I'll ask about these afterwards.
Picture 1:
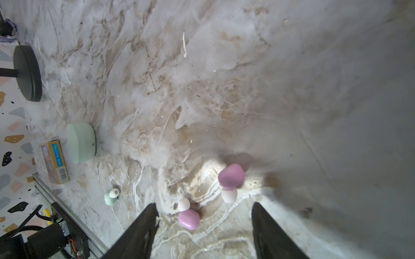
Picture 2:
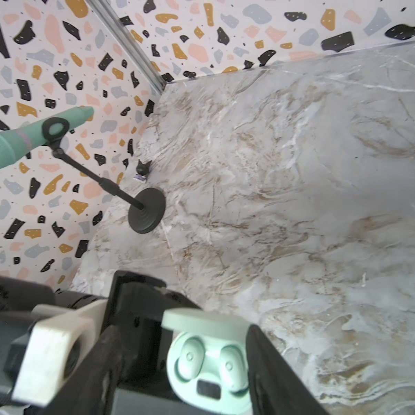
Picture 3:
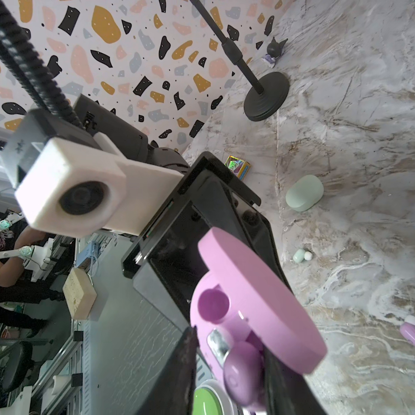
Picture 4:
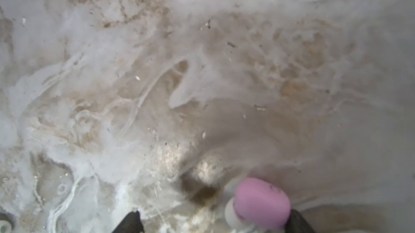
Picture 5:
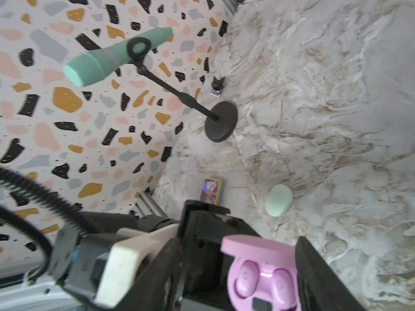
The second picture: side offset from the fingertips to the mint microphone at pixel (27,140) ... 23.5 cm to the left
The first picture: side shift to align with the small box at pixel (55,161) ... 31.5 cm to the left
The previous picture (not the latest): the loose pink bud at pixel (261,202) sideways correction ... 2.0 cm to the right
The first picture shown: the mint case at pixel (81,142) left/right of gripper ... left
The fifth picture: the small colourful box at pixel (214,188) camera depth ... 49.1 cm
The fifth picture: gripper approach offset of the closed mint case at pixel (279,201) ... 22.0 cm
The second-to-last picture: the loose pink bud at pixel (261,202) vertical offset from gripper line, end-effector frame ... 1.1 cm up
